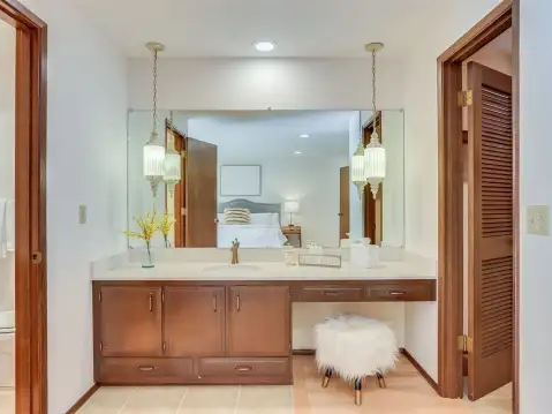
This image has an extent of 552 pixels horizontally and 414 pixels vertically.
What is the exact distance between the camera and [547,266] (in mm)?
1499

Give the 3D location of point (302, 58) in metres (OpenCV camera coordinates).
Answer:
(0.20, -1.14, 3.17)

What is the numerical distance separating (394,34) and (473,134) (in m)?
0.85

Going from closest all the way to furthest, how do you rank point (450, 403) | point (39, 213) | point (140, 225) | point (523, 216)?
point (523, 216) < point (39, 213) < point (450, 403) < point (140, 225)

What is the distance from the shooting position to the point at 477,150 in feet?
8.05

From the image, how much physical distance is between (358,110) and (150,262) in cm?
196

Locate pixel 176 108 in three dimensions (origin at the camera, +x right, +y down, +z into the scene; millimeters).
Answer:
(-771, -762, 3216)

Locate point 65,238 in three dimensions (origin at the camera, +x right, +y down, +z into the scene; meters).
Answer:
(-1.14, 0.17, 2.24)

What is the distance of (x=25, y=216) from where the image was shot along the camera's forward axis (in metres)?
1.98

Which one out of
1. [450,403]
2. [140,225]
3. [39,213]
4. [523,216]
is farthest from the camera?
[140,225]

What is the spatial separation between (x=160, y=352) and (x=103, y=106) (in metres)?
1.65

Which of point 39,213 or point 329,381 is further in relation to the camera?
point 329,381

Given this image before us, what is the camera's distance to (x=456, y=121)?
2467 mm

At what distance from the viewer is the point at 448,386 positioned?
248 centimetres

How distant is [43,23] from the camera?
6.63 feet

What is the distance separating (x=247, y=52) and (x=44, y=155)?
5.35ft

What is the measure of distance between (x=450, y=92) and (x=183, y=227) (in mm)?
2117

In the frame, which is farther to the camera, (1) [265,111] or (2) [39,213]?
(1) [265,111]

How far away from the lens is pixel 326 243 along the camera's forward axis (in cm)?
324

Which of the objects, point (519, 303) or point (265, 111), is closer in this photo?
point (519, 303)

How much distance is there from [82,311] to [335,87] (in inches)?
93.1

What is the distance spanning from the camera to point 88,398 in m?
2.50

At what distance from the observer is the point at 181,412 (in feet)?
7.67
